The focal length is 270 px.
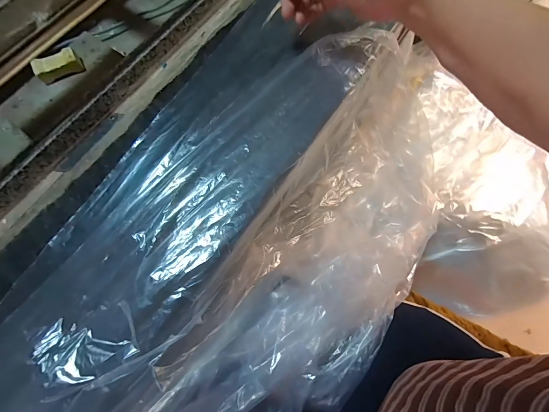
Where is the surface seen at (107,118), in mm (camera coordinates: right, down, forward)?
(-210, -110, 335)

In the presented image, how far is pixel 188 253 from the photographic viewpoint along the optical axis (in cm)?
28.1

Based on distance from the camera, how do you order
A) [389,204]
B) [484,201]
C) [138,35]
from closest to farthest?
[138,35], [389,204], [484,201]

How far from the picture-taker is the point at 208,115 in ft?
1.077

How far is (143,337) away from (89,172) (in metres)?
0.197

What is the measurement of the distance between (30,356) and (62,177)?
186 millimetres

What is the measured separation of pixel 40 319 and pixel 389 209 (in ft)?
2.017

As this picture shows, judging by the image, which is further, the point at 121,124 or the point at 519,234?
the point at 519,234

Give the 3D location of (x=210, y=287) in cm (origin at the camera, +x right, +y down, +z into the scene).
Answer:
(-7.0, 9.0, 29.4)

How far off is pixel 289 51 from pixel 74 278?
14.72 inches

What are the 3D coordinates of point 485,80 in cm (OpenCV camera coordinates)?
(20.3, -12.1, 25.6)

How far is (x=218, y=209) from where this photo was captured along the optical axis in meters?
0.296

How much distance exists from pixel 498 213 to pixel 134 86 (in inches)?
31.99

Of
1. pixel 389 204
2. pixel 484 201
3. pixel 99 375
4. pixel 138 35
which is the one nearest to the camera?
pixel 99 375

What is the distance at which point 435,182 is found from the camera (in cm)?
66.9

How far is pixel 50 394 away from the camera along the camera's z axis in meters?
0.230

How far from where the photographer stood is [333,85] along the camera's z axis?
34.1 cm

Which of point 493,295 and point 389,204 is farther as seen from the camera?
point 493,295

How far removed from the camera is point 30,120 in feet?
1.010

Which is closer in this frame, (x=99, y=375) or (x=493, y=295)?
(x=99, y=375)

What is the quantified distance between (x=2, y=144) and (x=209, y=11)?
315mm

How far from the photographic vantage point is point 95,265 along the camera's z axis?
27.6 cm

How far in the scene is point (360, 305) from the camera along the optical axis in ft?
1.235
